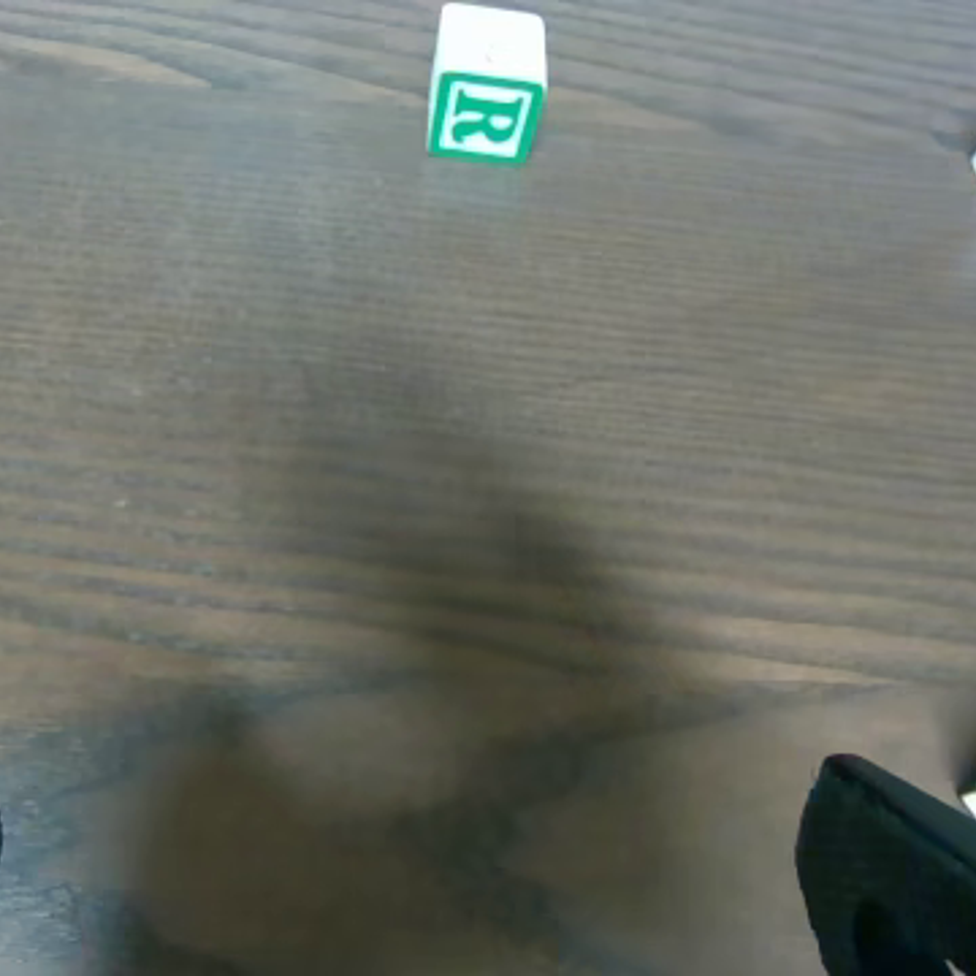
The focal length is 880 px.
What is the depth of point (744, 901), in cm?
17.1
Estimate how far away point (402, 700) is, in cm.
18.4
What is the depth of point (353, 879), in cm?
16.7
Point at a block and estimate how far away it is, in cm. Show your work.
Position in the image: (489, 55)
Endpoints: (432, 77), (542, 91)
Size in the image = √((542 - 432)² + (91 - 77)²) = 111 px
Physical size ≈ 3.1 cm
Distance from the camera = focal length · physical size / size in the image = 880 · 3.1 / 111 = 24.6 cm
